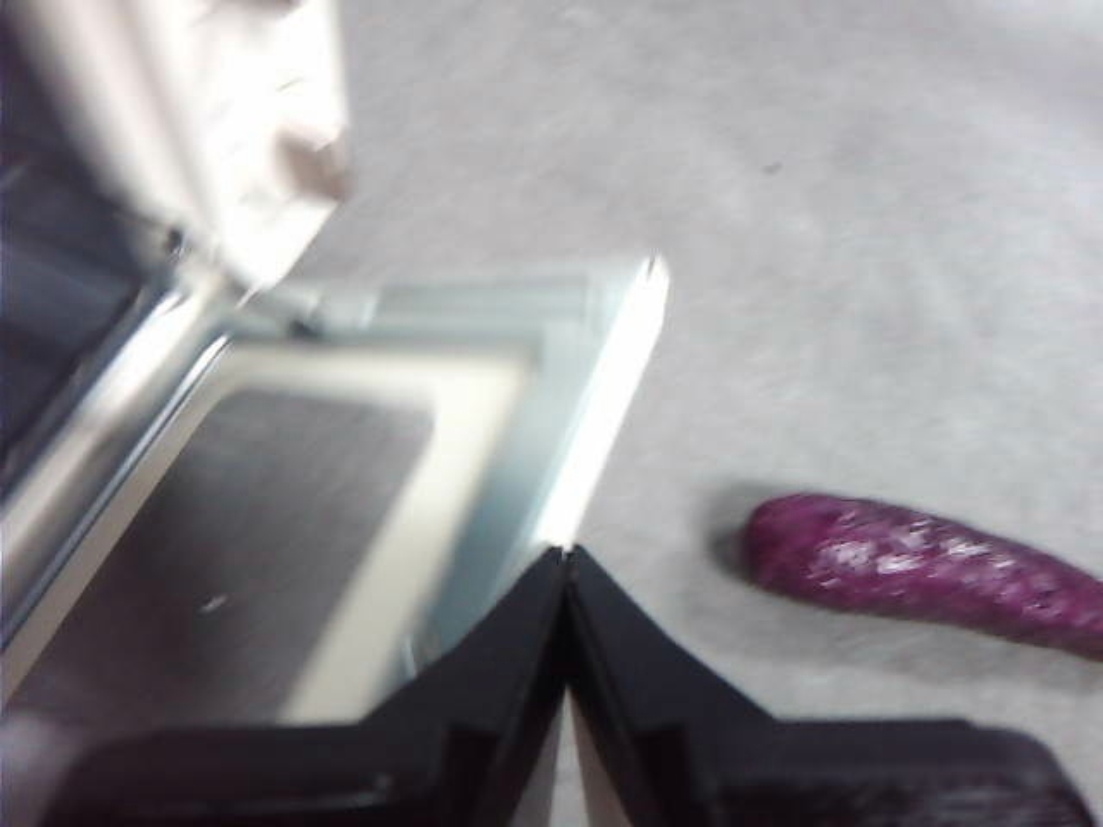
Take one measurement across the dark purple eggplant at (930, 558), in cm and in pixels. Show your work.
Real size ≈ 3.4 cm
Edge pixels: (919, 617), (938, 517)
Size in pixels = √((938 − 919)² + (617 − 517)²) = 102 px
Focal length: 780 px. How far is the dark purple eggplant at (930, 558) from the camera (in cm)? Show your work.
Distance = focal length × real size ÷ size in pixels = 780 × 3.4 ÷ 102 = 26.0 cm
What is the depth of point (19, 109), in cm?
18.8
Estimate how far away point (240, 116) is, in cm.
20.5
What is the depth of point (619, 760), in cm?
8.0
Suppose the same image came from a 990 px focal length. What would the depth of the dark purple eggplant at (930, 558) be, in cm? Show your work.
Distance = focal length × real size ÷ size in pixels = 990 × 3.4 ÷ 102 = 33.0 cm
